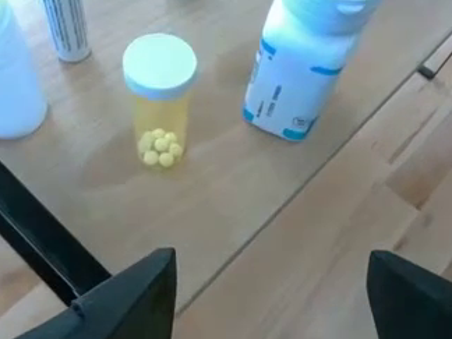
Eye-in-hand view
Q1. If one arm comes in from the left edge of the photo and another from the right, which arm is nearer to the small white bottle at pixel [67, 45], left or right?
A1. left

Q2. If you nudge a selection box from the white cap at pixel [158, 56] to the small white bottle at pixel [67, 45] on this image using arrow keys, do you press left or right?
A2. left

